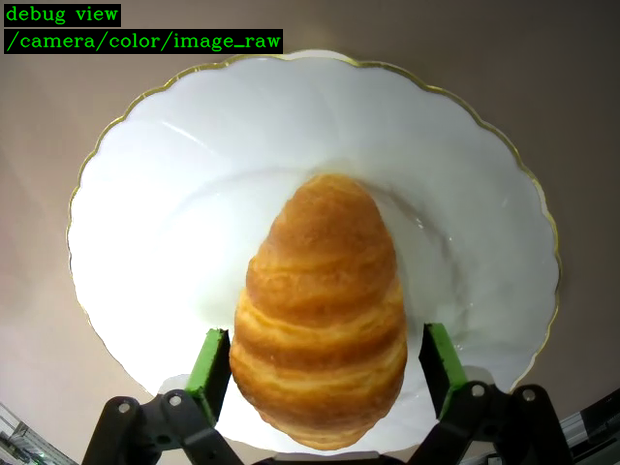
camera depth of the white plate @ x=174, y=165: 11.1 cm
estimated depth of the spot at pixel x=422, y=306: 13.7 cm
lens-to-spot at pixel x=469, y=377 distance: 9.7 cm
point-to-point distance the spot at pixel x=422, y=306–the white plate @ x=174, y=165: 10.9 cm
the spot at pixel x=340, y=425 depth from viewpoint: 11.0 cm
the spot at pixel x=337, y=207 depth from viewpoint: 9.7 cm
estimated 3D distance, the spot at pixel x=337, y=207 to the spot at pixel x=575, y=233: 10.4 cm
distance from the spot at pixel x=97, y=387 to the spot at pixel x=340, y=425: 22.3 cm
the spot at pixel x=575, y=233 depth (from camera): 11.6 cm
